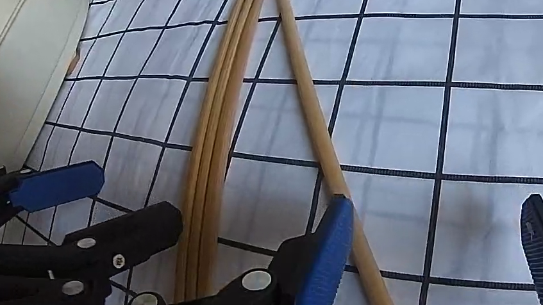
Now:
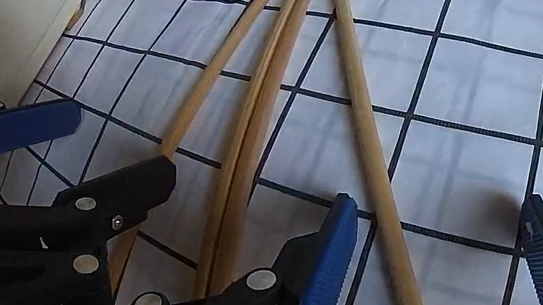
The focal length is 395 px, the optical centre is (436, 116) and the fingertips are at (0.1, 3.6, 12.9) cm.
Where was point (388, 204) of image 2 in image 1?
[331, 157]
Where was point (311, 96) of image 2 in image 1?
[267, 83]
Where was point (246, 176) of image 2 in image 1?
[222, 153]
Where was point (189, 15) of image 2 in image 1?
[167, 41]
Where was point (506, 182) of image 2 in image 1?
[424, 120]
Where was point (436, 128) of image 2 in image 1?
[364, 88]
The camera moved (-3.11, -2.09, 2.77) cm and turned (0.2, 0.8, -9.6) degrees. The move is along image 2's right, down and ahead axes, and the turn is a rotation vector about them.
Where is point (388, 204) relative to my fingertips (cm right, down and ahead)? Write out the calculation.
Same point in image 1: (331, 157)
Lens distortion: small
With the camera's turn undone = (331, 157) rotated by (-0.2, -0.8, 9.6) degrees = (320, 140)
Parallax in x = 320 − 388 = -68 px
Pixels from centre = 320 − 436 = -116 px
Depth = (focal length × move right − pixels from centre × move ahead) ÷ parallax = (395 × (-3.11) − (-116) × 2.77) ÷ (-68) = (-1228.45 − (-321.32)) ÷ (-68) = -907.13 ÷ (-68) = 13.3 cm
Right of the camera = (x − centre x) × depth ÷ focal length = (388 − 436) × 13.3 ÷ 395 = -1.6 cm
Down from the camera = (y − centre y) × depth ÷ focal length = (204 − 116) × 13.3 ÷ 395 = 3.0 cm
From the fingertips = (right, down, depth) − fingertips = (-1.6, 3.0, 13.3) − (0.1, 3.6, 12.9) = (-1.7, -0.6, 0.4) cm
Is that point where the fingertips would close? maybe
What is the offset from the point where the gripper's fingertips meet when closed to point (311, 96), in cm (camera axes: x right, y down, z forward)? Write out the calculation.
Same point in image 1: (267, 83)
Lens distortion: too large to triangulate
Depth by eye ≈ 14.9 cm
Right of the camera ≈ -4.9 cm
Down from the camera ≈ -0.8 cm
From the fingertips = (right, down, depth) − fingertips = (-4.9, -0.8, 14.9) − (0.1, 3.6, 12.9) = (-5.0, -4.4, 2.0) cm
Is that point where the fingertips would close? no
